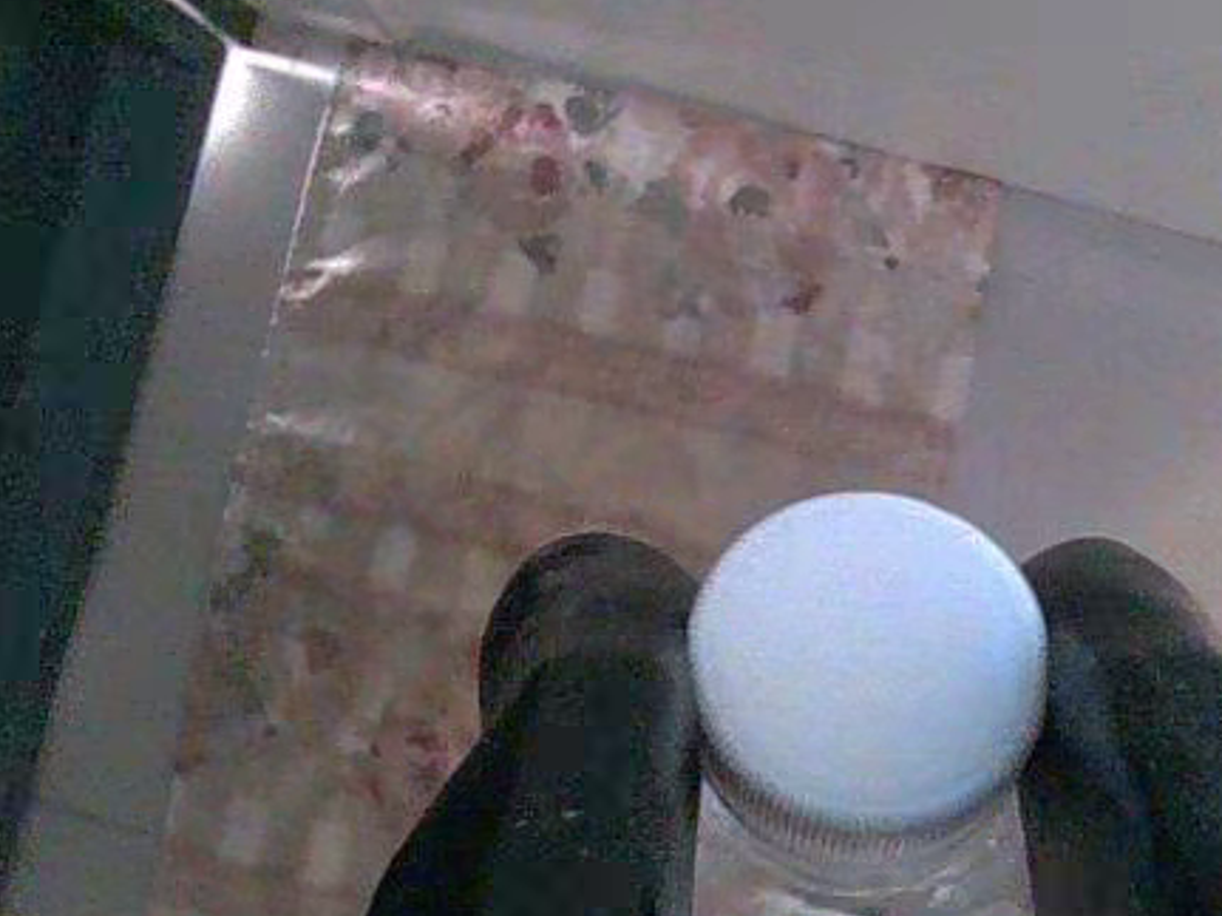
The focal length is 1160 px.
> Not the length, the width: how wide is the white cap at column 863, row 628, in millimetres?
25mm, roughly.
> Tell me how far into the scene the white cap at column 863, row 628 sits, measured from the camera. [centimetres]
Roughly 8.3cm from the viewpoint.
